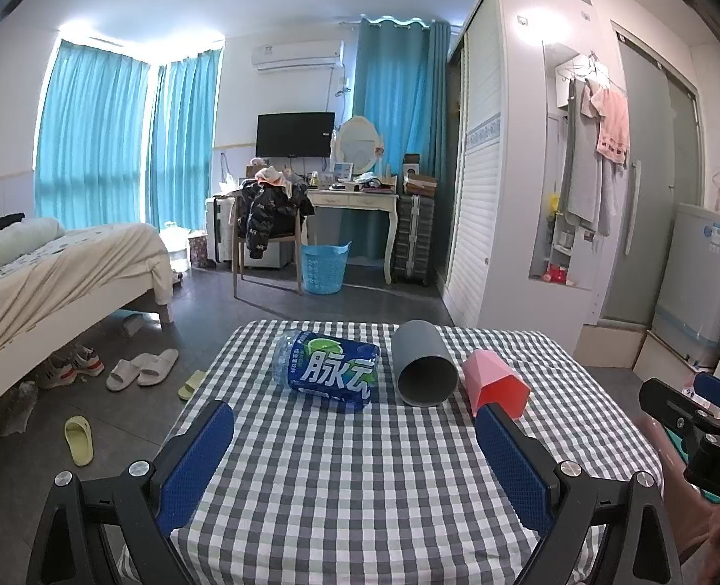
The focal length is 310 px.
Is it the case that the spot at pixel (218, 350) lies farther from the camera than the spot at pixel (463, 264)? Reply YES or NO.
NO
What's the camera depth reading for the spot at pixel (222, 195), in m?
2.42
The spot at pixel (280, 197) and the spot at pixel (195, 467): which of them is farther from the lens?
spot at pixel (280, 197)
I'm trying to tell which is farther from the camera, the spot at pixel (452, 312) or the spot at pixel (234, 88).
spot at pixel (234, 88)
